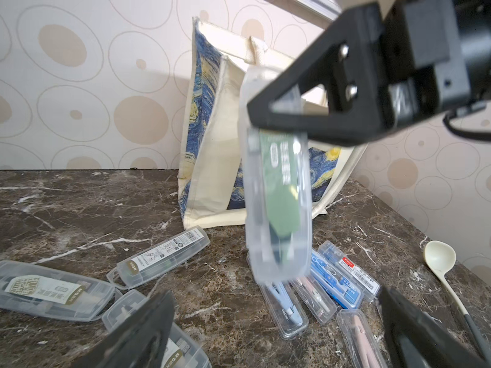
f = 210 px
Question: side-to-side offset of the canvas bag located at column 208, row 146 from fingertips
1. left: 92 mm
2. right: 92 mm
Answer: 1

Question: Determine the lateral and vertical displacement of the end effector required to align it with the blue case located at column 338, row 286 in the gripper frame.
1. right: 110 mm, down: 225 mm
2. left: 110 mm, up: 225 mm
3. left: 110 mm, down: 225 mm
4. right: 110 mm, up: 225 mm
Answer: 1

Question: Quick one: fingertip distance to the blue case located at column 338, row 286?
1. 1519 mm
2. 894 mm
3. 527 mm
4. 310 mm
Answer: 4

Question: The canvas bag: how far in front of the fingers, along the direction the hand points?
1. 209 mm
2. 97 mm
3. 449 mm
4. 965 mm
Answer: 1

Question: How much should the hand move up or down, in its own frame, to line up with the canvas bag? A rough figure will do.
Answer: Up: 4 mm

